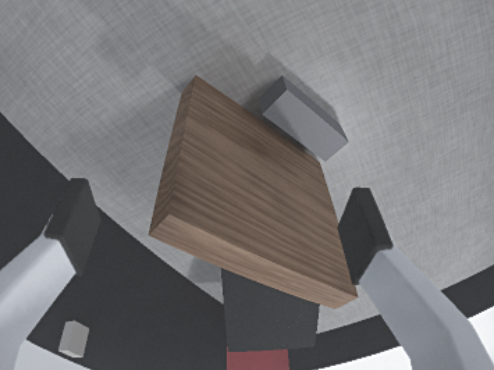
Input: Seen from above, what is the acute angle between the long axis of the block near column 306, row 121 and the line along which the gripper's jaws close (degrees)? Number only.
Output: 36
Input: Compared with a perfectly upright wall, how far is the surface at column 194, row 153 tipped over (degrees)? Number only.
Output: 0
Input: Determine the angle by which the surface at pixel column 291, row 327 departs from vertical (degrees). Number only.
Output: 63
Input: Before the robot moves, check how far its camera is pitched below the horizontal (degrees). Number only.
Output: 46
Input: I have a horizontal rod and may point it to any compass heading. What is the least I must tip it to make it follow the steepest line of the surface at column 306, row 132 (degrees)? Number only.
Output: 0
